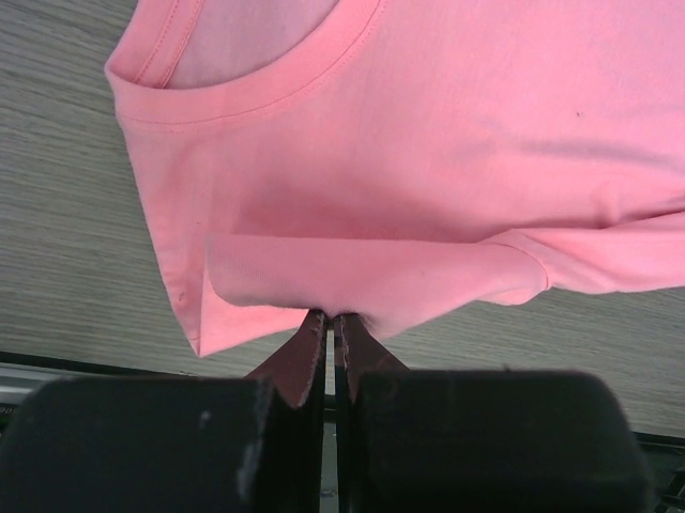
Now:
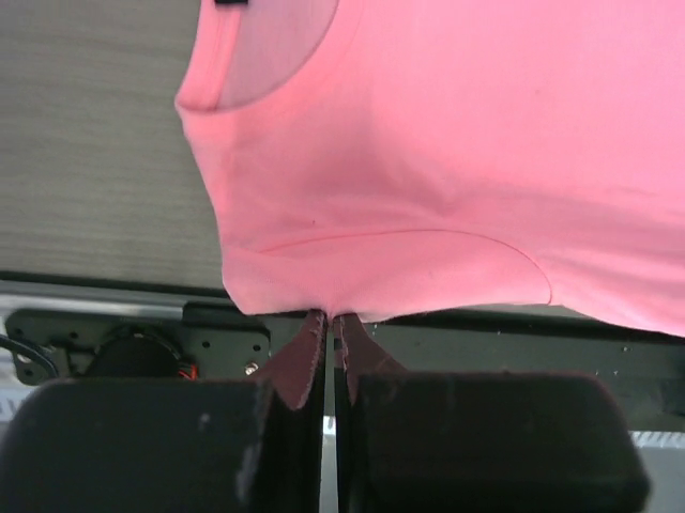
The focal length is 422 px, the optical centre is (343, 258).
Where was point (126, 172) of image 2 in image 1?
[18, 193]
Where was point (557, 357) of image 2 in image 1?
hidden
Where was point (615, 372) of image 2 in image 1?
hidden
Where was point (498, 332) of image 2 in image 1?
hidden
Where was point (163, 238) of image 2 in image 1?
[62, 294]
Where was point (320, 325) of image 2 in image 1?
on the gripper
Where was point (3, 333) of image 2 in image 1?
out of view
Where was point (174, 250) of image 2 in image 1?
[77, 312]
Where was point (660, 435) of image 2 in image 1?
out of view
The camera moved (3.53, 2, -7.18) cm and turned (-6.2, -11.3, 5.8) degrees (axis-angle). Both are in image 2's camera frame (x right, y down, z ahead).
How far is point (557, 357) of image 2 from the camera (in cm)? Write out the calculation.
Match in image 1: hidden, so can't triangulate
Depth ≈ 37.1 cm
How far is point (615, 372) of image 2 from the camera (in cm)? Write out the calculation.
Match in image 1: hidden, so can't triangulate
Depth ≈ 38.3 cm
